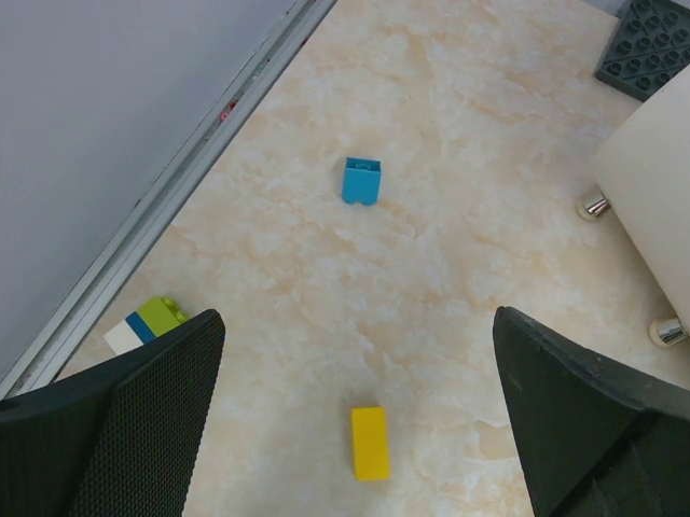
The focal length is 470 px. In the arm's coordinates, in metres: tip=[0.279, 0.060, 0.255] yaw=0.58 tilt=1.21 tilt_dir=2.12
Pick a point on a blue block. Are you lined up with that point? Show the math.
Blue block: pixel (361, 169)
Spot straight below the gripper: (332, 380)
Offset right in the image ≈ 0.020 m
Offset up in the image ≈ 0.173 m
Image right, in the arm's axes = (cos(yaw), sin(yaw)) = (cos(0.58), sin(0.58)) = (0.836, 0.548)
Image up, in the arm's axes = (-sin(yaw), cos(yaw)) = (-0.548, 0.836)
Move = offset right × image right + offset up × image up = 0.020 × (0.836, 0.548) + 0.173 × (-0.548, 0.836) = (-0.078, 0.156) m
New position = tip + move = (0.279, 0.060) + (-0.078, 0.156) = (0.201, 0.216) m
Length of the move = √((-0.078)² + 0.156²) = 0.174 m
Lined up (within 0.02 m)? 0.174 ≥ 0.02, so no
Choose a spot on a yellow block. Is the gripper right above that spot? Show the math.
Yellow block: pixel (368, 417)
Spot straight below the gripper: (332, 380)
Offset right in the image ≈ 0.026 m
Offset up in the image ≈ -0.028 m
Image right, in the arm's axes = (cos(yaw), sin(yaw)) = (cos(0.58), sin(0.58)) = (0.836, 0.548)
Image up, in the arm's axes = (-sin(yaw), cos(yaw)) = (-0.548, 0.836)
Move = offset right × image right + offset up × image up = 0.026 × (0.836, 0.548) + (-0.028) × (-0.548, 0.836) = (0.037, -0.009) m
New position = tip + move = (0.279, 0.060) + (0.037, -0.009) = (0.316, 0.051) m
Length of the move = √(0.037² + (-0.009)²) = 0.038 m
Lined up (within 0.02 m)? 0.038 ≥ 0.02, so no
